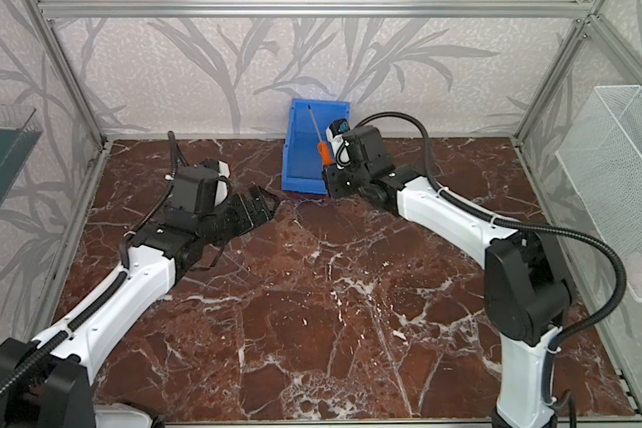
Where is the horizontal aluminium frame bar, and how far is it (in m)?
(48, 8), 0.955 m
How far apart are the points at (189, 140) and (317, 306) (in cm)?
59.8
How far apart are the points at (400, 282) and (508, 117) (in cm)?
60.7
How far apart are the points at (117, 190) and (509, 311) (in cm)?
92.2
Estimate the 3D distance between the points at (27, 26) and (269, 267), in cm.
73.6
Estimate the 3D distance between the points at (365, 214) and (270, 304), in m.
0.318
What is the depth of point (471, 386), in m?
0.827
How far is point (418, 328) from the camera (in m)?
0.896
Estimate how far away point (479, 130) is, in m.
1.279
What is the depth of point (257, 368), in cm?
85.0
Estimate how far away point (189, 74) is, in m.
1.120
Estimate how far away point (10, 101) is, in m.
0.908
